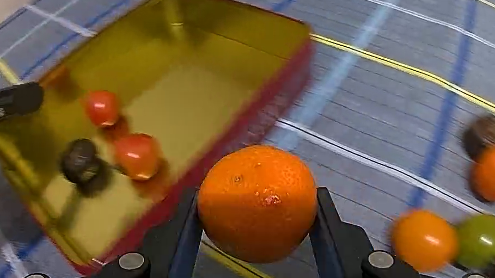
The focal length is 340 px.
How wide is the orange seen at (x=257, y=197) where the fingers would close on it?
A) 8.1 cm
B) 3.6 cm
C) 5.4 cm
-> B) 3.6 cm
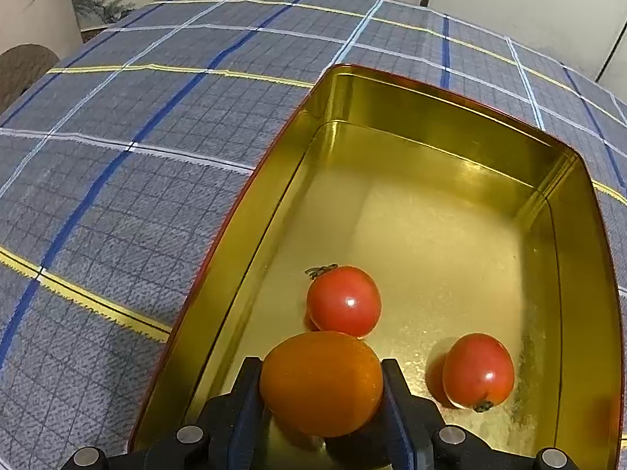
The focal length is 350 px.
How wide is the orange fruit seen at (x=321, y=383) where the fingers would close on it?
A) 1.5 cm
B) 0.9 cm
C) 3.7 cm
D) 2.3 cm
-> C) 3.7 cm
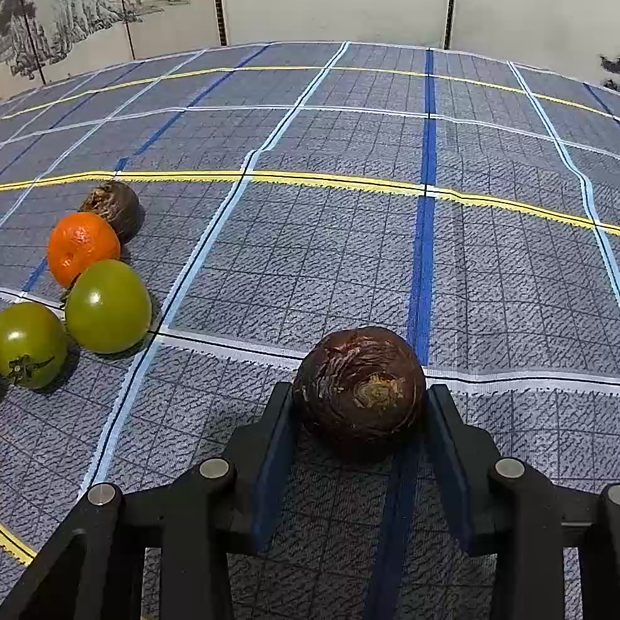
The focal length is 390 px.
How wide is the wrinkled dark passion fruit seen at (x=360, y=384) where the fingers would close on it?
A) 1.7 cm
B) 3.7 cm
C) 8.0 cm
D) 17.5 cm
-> B) 3.7 cm
